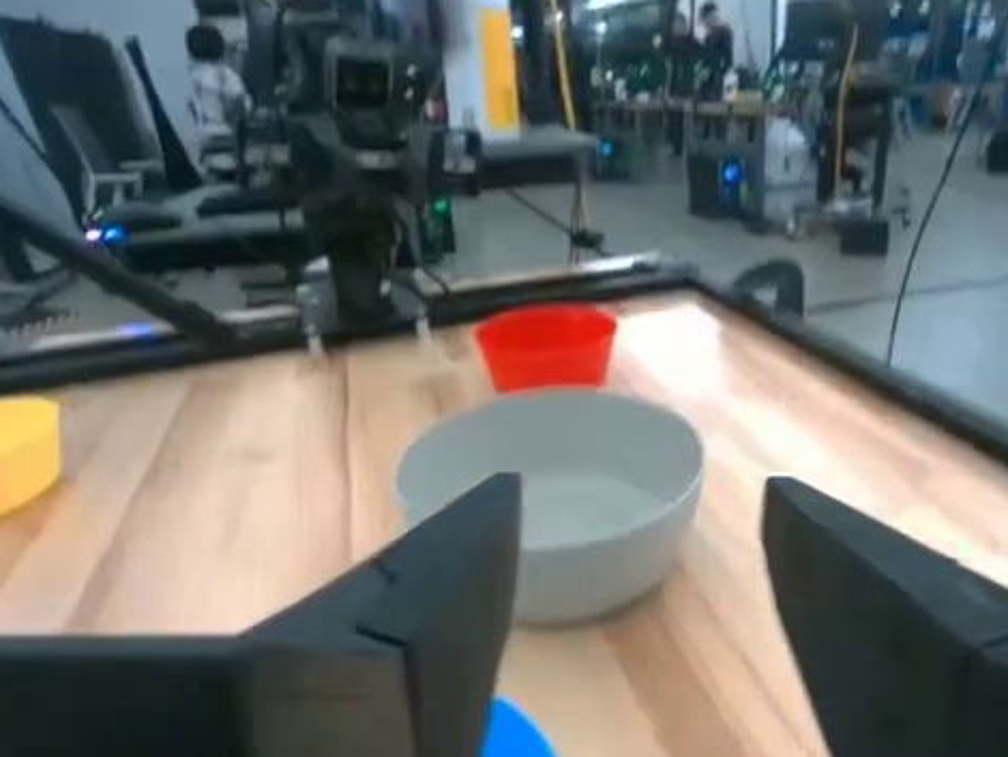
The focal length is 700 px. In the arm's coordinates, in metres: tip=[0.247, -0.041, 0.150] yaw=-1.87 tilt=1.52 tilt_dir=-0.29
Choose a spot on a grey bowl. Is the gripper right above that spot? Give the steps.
Grey bowl: at (603, 453)
Going straight down, the gripper lands: below the image
Offset right in the image ≈ -0.015 m
Offset up in the image ≈ 0.284 m
Image right, in the arm's axes = (cos(yaw), sin(yaw)) = (cos(-1.87), sin(-1.87)) = (-0.295, -0.956)
Image up, in the arm's axes = (-sin(yaw), cos(yaw)) = (0.956, -0.295)
Move = offset right * image right + offset up * image up = -0.015 * (-0.295, -0.956) + 0.284 * (0.956, -0.295) = (0.276, -0.069) m
Target = tip + move = (0.247, -0.041) + (0.276, -0.069) = (0.523, -0.110) m
Distance to move = sqrt(0.276^2 + (-0.069)^2) = 0.284 m
Lined up (within 0.02 m)? 0.284 >= 0.02, so no
